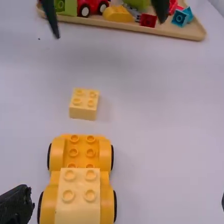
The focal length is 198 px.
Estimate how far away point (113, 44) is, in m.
0.376
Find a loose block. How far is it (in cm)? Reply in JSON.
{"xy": [84, 103], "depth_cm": 23.6}
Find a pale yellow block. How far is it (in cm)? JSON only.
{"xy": [77, 206], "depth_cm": 14.4}
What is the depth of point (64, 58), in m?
0.320
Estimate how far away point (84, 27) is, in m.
0.401
